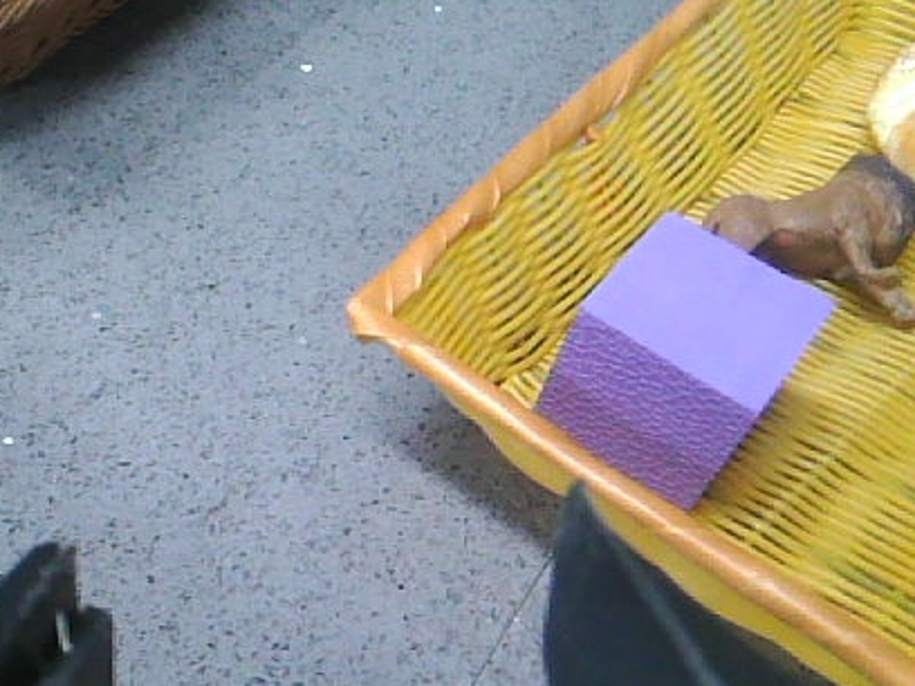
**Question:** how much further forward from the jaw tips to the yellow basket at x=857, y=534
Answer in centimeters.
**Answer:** 22 cm

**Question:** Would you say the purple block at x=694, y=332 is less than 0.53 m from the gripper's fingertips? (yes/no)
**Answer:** Yes

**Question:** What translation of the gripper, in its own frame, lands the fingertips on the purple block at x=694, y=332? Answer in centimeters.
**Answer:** Right by 11 cm, down by 5 cm and forward by 21 cm

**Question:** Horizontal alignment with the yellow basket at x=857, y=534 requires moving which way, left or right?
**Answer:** Right

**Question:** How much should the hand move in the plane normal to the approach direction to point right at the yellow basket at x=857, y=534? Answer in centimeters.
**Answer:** Right by 18 cm and down by 12 cm

